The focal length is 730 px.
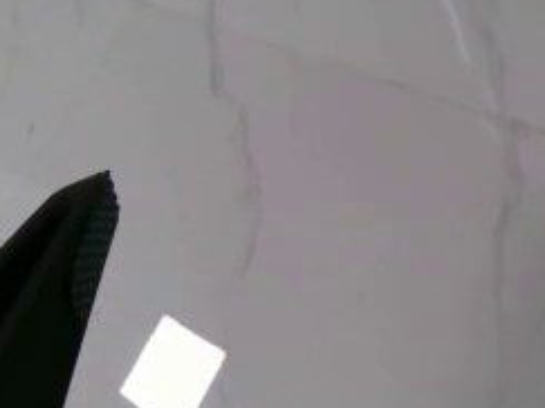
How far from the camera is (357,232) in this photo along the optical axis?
0.835m

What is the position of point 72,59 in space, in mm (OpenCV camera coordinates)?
(-297, -217, 1126)

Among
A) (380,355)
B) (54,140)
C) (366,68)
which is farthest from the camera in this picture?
(54,140)

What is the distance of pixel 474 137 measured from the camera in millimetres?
815

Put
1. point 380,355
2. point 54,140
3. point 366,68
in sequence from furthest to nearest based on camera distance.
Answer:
point 54,140
point 366,68
point 380,355

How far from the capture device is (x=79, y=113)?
3.551 ft

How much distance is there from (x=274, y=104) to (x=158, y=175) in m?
0.183

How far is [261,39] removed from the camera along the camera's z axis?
0.991 meters

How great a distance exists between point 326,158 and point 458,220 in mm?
184

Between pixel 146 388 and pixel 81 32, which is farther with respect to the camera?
pixel 81 32

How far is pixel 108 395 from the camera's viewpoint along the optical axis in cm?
89.7

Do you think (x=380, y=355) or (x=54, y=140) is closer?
(x=380, y=355)

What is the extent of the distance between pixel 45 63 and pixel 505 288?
0.775m

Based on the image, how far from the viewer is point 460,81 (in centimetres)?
84.7

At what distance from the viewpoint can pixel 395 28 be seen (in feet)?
2.987

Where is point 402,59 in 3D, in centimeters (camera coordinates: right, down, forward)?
(16.2, -17.8, 89.1)

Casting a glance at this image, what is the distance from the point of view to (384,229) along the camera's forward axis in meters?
0.823

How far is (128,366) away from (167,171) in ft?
0.839

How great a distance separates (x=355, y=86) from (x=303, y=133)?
87 mm

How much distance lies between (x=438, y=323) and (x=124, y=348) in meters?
0.390

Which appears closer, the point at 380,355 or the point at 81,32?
the point at 380,355

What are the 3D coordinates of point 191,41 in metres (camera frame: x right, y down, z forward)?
(-0.111, -0.228, 1.041)

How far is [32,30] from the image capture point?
1.187m
